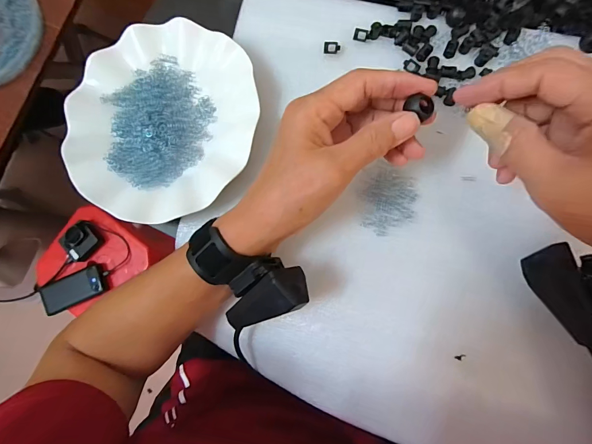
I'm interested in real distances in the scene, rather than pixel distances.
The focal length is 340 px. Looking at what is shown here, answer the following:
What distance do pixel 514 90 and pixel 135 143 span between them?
0.29 m

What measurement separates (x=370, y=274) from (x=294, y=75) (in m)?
0.19

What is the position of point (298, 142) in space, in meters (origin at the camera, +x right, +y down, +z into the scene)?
(0.001, -0.048, 0.208)

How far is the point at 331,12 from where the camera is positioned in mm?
329

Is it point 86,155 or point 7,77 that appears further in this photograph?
point 7,77

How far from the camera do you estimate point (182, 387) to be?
0.45 meters

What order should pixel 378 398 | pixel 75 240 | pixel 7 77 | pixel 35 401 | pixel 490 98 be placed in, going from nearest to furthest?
pixel 490 98 < pixel 35 401 < pixel 378 398 < pixel 7 77 < pixel 75 240

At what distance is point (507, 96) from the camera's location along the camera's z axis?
0.661 feet

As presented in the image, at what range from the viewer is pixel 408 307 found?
0.29 m

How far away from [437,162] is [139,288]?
277mm

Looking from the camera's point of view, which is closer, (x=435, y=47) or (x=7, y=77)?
(x=435, y=47)

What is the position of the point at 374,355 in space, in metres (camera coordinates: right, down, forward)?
(0.066, 0.113, 0.293)

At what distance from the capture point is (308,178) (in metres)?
0.21

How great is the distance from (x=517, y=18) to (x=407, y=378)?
0.32 m

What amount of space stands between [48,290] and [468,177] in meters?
0.91

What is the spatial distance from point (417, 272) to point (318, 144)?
14.7 centimetres

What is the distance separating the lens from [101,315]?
0.956 feet

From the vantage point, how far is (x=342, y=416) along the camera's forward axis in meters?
0.31

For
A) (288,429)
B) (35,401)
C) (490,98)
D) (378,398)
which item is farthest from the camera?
(288,429)

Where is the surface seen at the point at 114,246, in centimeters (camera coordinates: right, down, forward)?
(-44.9, 6.0, 81.3)

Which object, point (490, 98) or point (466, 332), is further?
point (466, 332)

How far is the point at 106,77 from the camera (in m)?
0.32

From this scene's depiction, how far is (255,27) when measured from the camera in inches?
12.70
